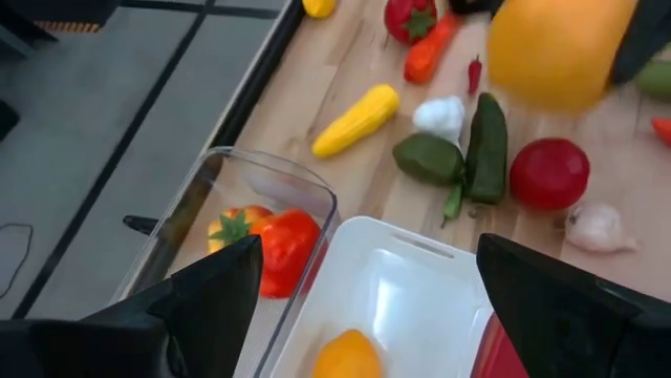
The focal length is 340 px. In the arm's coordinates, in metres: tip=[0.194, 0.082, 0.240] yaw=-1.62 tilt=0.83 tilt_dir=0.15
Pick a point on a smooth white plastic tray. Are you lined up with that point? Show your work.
Smooth white plastic tray: pixel (396, 289)
Going straight down, the gripper lands at: (405, 323)
Error right in the image: about -0.006 m
Error up in the image: about 0.032 m
Image right, in the arm's axes = (cos(yaw), sin(yaw)) = (cos(-1.62), sin(-1.62)) = (-0.049, -0.999)
Image up, in the arm's axes = (-sin(yaw), cos(yaw)) = (0.999, -0.049)
Move = error right * image right + error up * image up = -0.006 * (-0.049, -0.999) + 0.032 * (0.999, -0.049) = (0.032, 0.004) m
Goal = tip + move = (0.194, 0.082) + (0.032, 0.004) = (0.226, 0.086) m
Length of the move = sqrt(0.032^2 + 0.004^2) = 0.032 m
Lined up (within 0.02 m)? 0.032 >= 0.02, so no
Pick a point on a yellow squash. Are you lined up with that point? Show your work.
Yellow squash: pixel (371, 111)
Going straight down, the gripper lands at: (405, 323)
Error right in the image: about -0.017 m
Error up in the image: about 0.225 m
Image right, in the arm's axes = (cos(yaw), sin(yaw)) = (cos(-1.62), sin(-1.62)) = (-0.049, -0.999)
Image up, in the arm's axes = (-sin(yaw), cos(yaw)) = (0.999, -0.049)
Move = error right * image right + error up * image up = -0.017 * (-0.049, -0.999) + 0.225 * (0.999, -0.049) = (0.226, 0.006) m
Goal = tip + move = (0.194, 0.082) + (0.226, 0.006) = (0.420, 0.088) m
Length of the move = sqrt(0.226^2 + 0.006^2) = 0.226 m
Lined up (within 0.02 m)? 0.226 >= 0.02, so no
